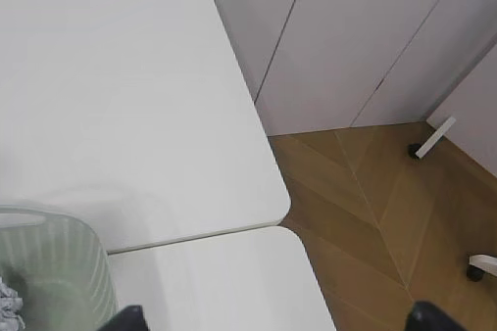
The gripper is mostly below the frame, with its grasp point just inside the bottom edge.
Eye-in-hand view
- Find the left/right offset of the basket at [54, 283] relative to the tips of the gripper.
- Left 19 cm.
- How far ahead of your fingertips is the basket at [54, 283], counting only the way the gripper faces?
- Roughly 27 cm.
